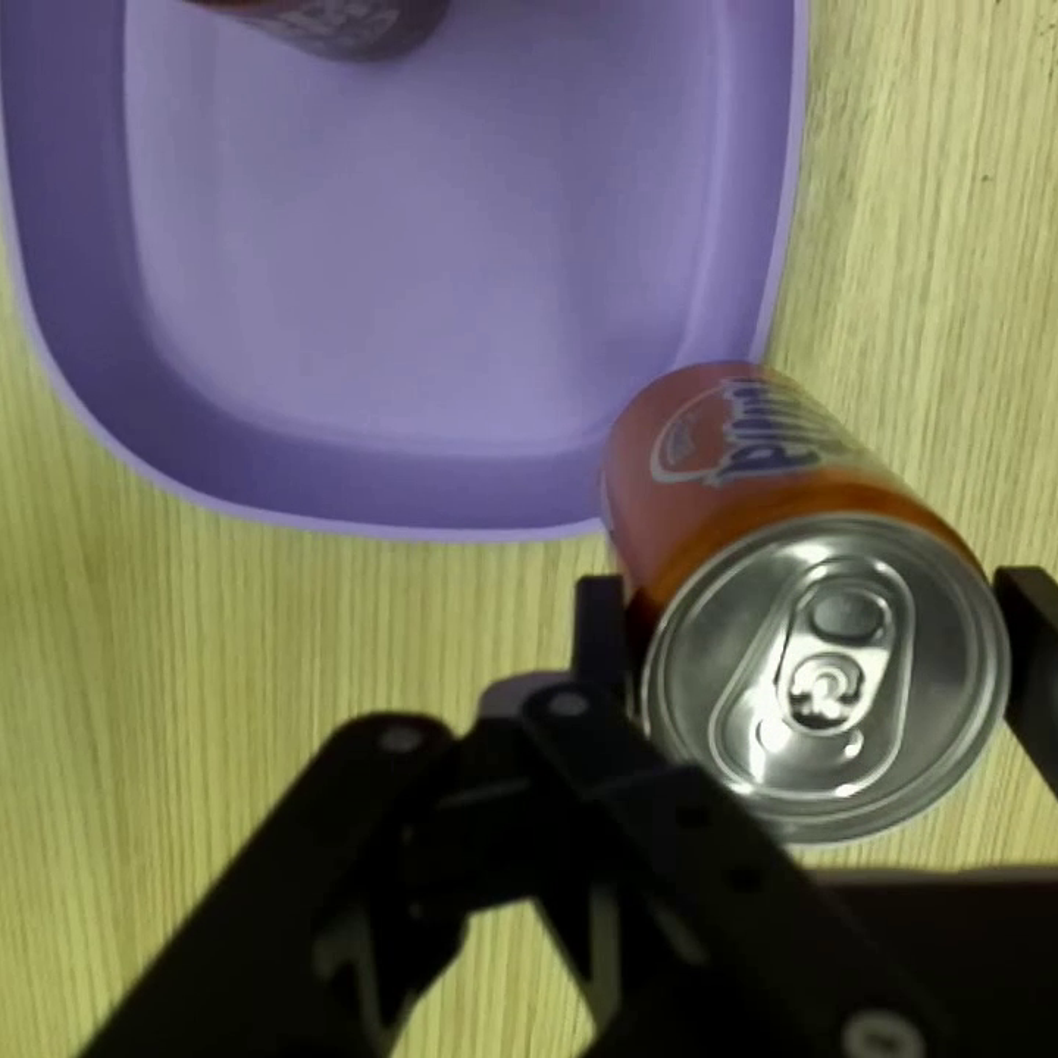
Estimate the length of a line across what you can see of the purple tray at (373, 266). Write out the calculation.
Real span ≈ 18.0 cm
Opposite edges: (16, 270), (778, 270)
Span in pixels = 778 - 16 = 762 px
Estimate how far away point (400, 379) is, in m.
0.294
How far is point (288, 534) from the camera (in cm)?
31.2
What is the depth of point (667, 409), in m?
0.209
